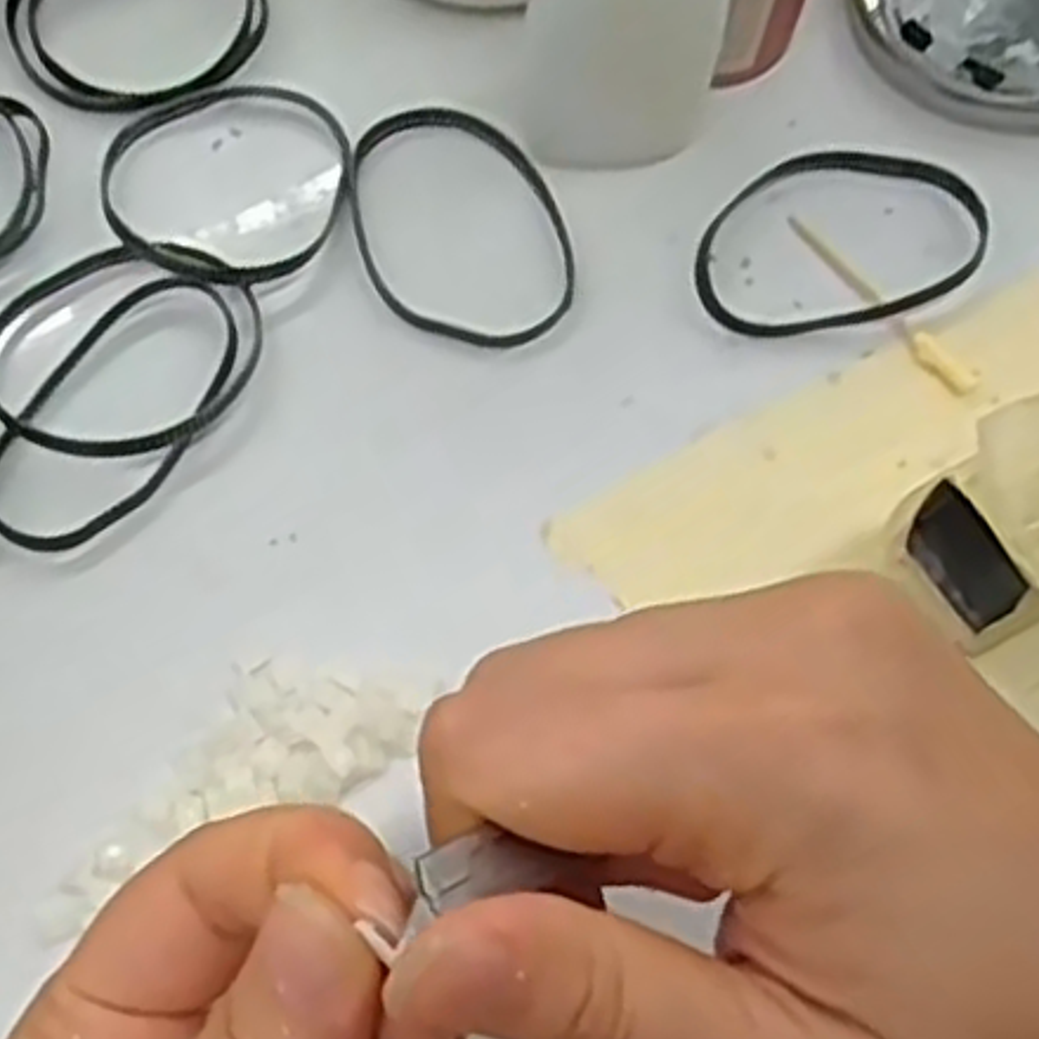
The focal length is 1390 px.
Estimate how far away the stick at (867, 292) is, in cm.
32.1
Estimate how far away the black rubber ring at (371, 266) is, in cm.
32.8
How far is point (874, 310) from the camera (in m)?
0.324
